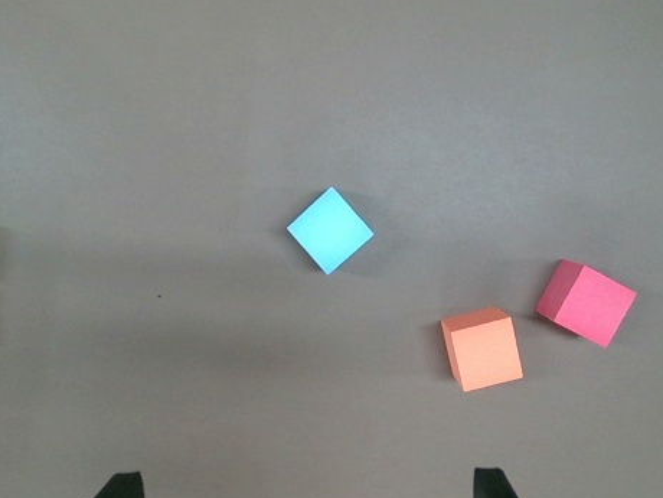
<question>If every pixel's y is replaced by the image height minus y, which side of the blue cube located at (x=329, y=230) does the neighbour cube located at (x=482, y=347) land on, left or right?</question>
<answer>right</answer>
<question>The pink cube located at (x=581, y=299) lands on which side, right or left, if the image is flipped top-to-bottom?</question>
<answer>right</answer>
<question>Where would you grab the pink cube located at (x=581, y=299), its right or left side, to pull it in toward the middle of the image?</question>
<answer>left</answer>
<question>If a horizontal line sweeps up the photo from its bottom edge, which would it touch first, the blue cube located at (x=329, y=230) or the neighbour cube located at (x=482, y=347)?</question>
<answer>the neighbour cube</answer>
<question>Someone meant to say 'the right one' of the neighbour cube located at (x=482, y=347) and the blue cube located at (x=329, y=230), as the camera sees them, but said 'the left one' by mistake. Which did they intend, the blue cube located at (x=329, y=230) or the neighbour cube located at (x=482, y=347)?</question>
<answer>the neighbour cube</answer>
